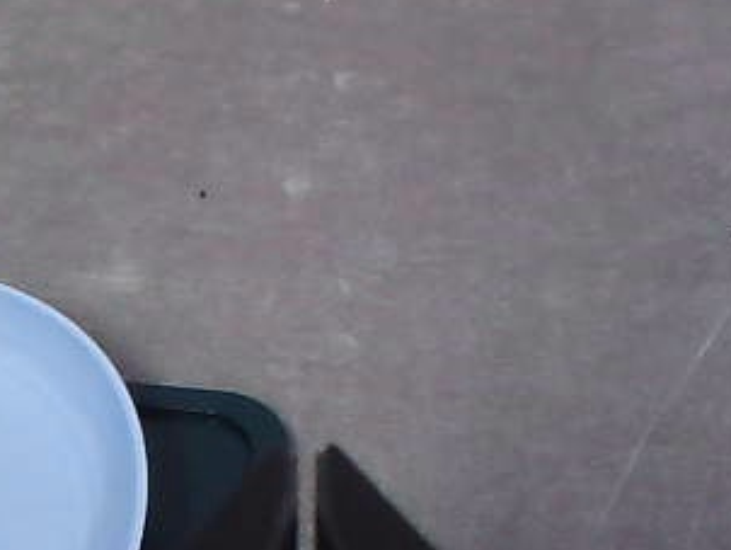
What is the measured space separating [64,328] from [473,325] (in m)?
0.156

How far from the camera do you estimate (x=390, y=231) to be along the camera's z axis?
0.460 meters

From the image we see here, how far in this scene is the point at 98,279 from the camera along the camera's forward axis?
0.425 metres

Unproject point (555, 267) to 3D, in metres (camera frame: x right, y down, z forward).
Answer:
(0.077, -0.003, 0.453)

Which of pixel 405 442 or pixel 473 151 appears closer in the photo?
pixel 405 442

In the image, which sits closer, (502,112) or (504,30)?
(502,112)

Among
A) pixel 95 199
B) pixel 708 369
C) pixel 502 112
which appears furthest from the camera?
pixel 502 112

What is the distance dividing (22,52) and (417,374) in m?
0.273

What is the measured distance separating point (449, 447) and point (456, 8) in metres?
0.297

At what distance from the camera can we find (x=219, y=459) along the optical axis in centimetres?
36.4

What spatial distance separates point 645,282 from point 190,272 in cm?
18.3

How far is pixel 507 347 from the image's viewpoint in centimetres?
41.8

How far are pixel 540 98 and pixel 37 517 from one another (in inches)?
12.66

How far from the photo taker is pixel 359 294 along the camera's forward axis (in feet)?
1.414

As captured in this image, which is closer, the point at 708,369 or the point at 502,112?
the point at 708,369

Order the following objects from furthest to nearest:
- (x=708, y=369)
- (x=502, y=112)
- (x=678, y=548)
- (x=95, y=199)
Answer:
(x=502, y=112), (x=95, y=199), (x=708, y=369), (x=678, y=548)

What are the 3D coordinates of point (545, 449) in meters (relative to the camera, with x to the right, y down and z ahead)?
(0.062, 0.060, 0.385)

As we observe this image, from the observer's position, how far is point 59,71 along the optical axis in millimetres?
523

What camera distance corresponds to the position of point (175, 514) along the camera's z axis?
0.348 metres

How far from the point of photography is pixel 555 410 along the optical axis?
39.8 cm

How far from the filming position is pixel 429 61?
557mm

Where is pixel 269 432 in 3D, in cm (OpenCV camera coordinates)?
(-3.2, 5.3, 37.0)

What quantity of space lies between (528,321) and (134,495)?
0.179 meters
